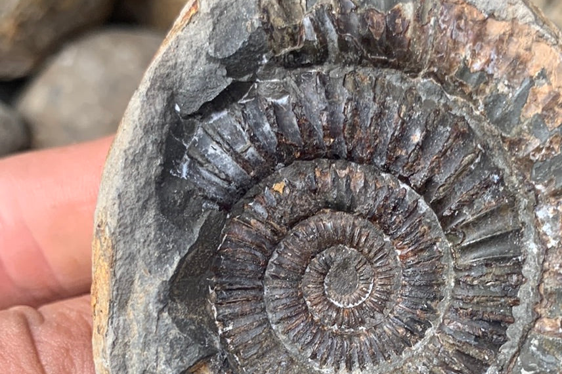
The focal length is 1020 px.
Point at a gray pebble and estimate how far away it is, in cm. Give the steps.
Location: (86, 86)
Endpoints: (31, 133), (155, 31)
Apparent size = sqrt((155 - 31)^2 + (133 - 31)^2) = 161 px
Physical size ≈ 3.4 cm
Depth = focal length * physical size / apparent size = 1020 * 3.4 / 161 = 21.5 cm
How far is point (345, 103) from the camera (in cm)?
14.1
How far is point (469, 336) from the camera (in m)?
0.144
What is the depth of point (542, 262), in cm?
14.2
